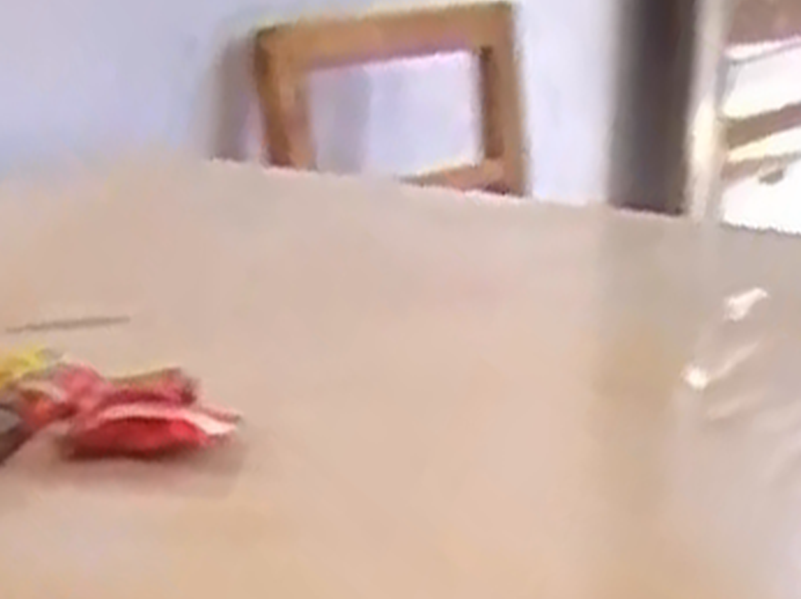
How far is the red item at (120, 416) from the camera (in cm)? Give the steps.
Edges: (18, 413), (236, 414)
Real span ≈ 8.9 cm
Span in pixels = √((236 - 18)² + (414 - 413)²) = 218 px
Focal length ≈ 1720 px
Depth = focal length · real span / span in pixels = 1720 · 8.9 / 218 = 70.2 cm
